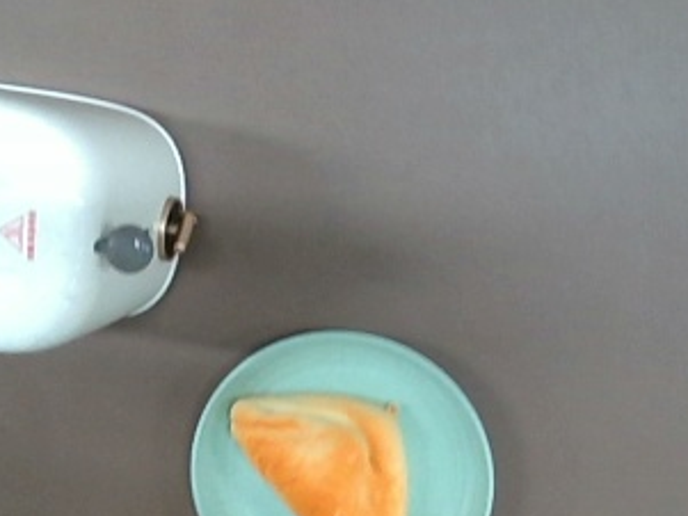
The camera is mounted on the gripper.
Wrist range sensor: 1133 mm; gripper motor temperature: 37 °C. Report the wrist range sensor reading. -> The wrist range sensor reads 1133 mm.
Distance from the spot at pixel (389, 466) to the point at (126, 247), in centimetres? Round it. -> 23 cm.
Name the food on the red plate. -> The plate is green; it holds a bread-like pastry.
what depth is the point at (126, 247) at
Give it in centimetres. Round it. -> 43 cm.
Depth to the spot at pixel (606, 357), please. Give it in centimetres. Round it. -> 56 cm.
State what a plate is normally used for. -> Holding or serving food.
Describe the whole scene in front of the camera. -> A green plate holding a golden-brown, roughly triangular piece of bread or pastry sits on a plain brownish-grey surface. To the left is part of a glossy white appliance with a grey knob-like part, a brass-coloured fitting and a small red warning mark. The rest of the surface is empty.
